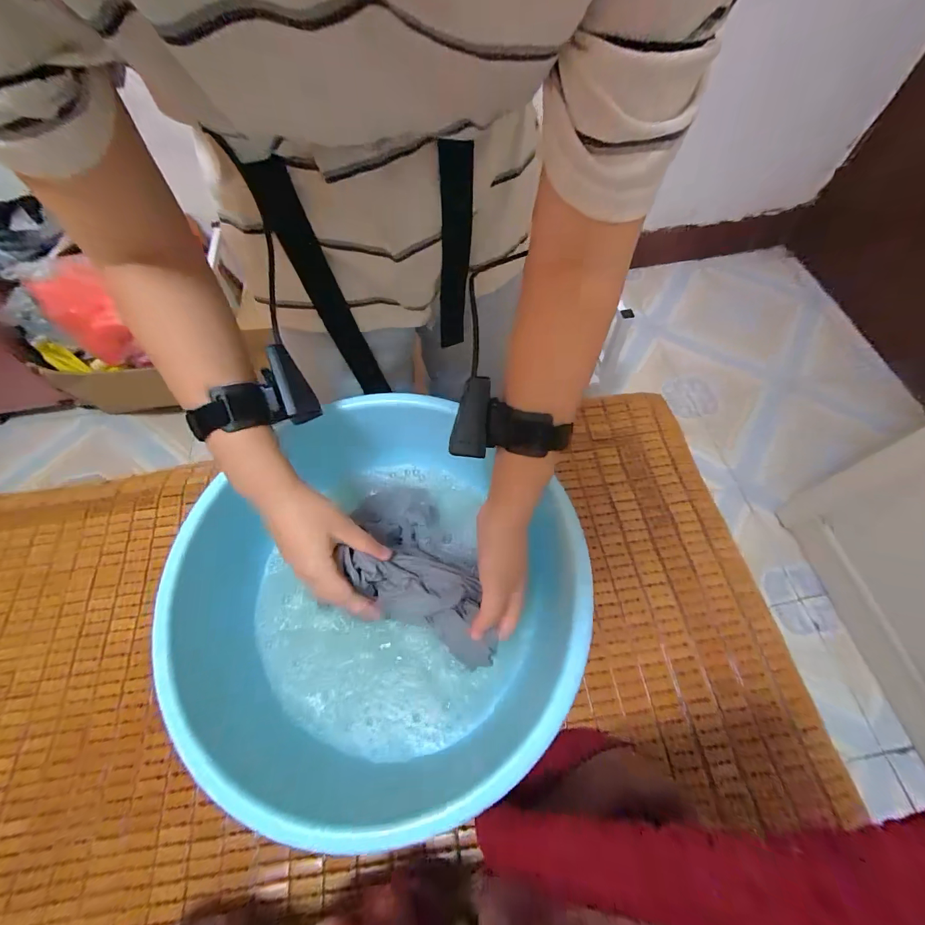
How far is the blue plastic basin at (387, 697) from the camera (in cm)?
39.9
